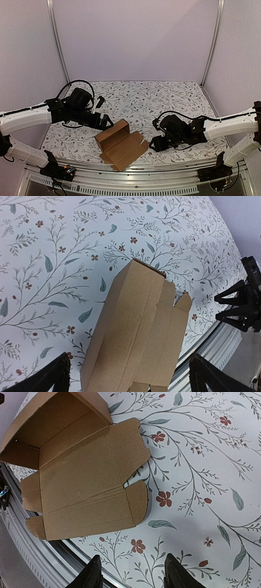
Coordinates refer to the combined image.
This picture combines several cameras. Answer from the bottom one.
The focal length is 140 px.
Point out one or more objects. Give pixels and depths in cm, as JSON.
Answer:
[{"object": "box", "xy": [81, 473], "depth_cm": 19.1}]

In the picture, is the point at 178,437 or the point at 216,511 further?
the point at 178,437

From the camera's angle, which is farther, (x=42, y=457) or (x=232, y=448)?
(x=42, y=457)

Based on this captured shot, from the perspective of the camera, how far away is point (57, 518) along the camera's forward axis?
0.664 ft

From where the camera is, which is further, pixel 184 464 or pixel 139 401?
pixel 139 401

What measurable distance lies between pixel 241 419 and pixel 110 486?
0.622ft

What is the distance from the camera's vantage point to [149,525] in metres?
0.152

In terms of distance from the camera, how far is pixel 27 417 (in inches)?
4.68

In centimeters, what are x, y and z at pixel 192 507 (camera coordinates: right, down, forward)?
(6.5, 1.9, 13.7)

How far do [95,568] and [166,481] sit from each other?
112 mm

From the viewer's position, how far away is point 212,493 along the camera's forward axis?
0.427 ft

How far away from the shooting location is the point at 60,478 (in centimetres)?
20.8

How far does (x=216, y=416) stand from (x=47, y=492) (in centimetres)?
28.3

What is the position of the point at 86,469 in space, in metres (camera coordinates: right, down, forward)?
(-0.063, -0.028, 0.188)

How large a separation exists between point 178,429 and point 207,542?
13.3cm

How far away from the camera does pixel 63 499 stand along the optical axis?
20.0 centimetres

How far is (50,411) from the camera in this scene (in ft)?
0.544

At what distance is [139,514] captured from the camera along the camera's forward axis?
154 mm
